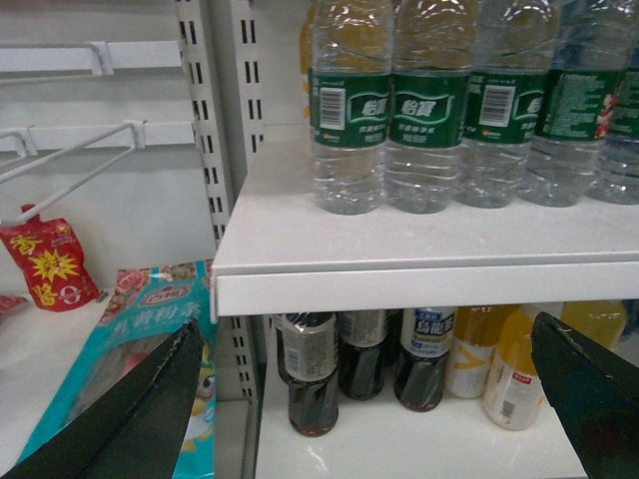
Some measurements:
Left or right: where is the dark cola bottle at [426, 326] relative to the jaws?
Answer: Right.
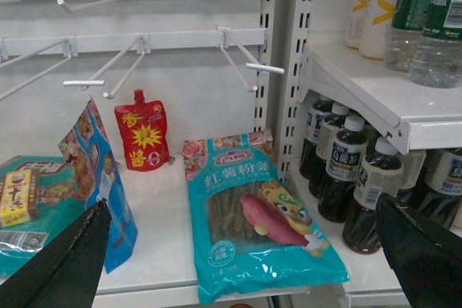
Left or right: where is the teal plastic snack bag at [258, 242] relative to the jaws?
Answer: Right.
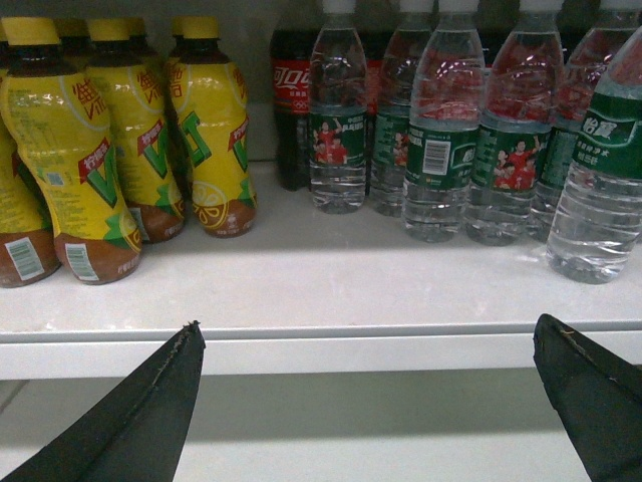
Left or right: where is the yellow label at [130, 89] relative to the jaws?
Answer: Left.
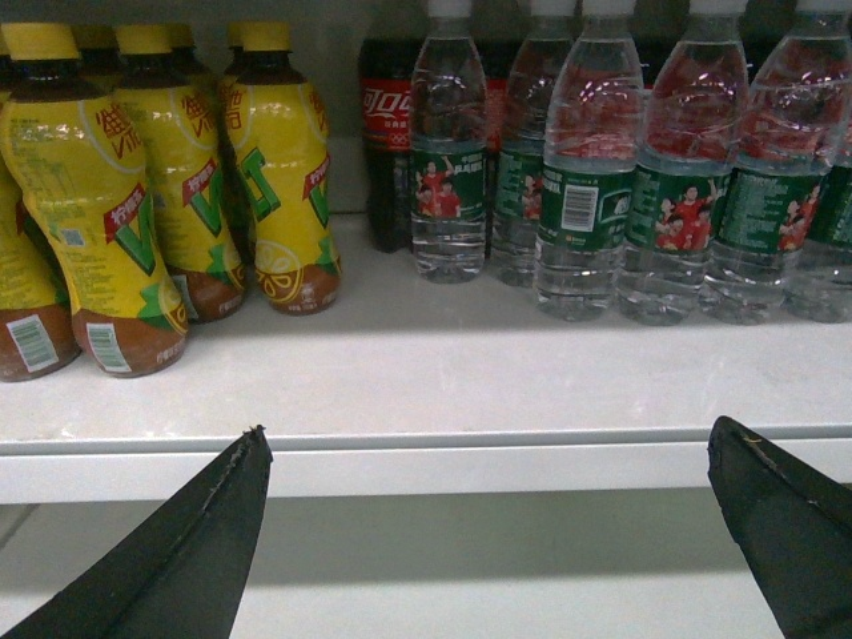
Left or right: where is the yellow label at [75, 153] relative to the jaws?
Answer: Left.
